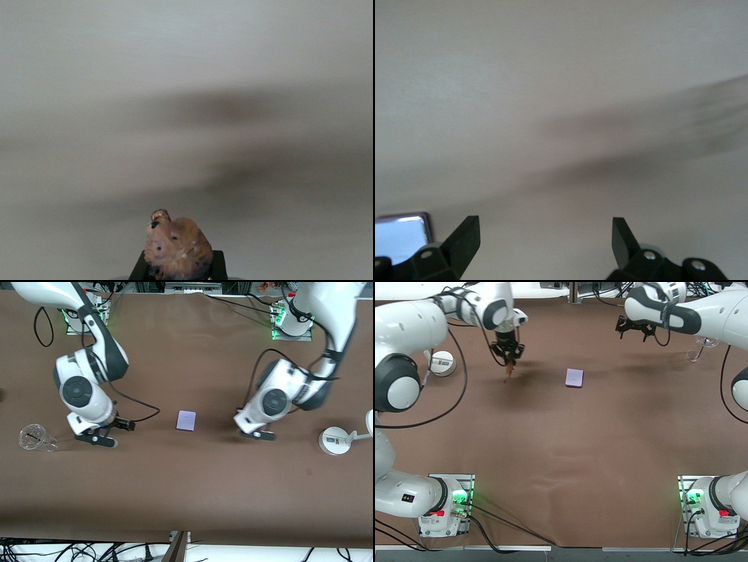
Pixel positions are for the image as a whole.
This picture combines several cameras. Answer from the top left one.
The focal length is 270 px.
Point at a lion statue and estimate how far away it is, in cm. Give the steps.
Pixel: (176, 255)
Edge pixels: (149, 268), (209, 268)
Apparent span = 209 - 149 = 60 px
Real span: about 2.9 cm
Distance from the camera = focal length * real span / apparent span = 270 * 2.9 / 60 = 13.1 cm
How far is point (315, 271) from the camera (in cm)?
29.9
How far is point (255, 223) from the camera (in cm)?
28.0
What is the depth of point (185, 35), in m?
0.218
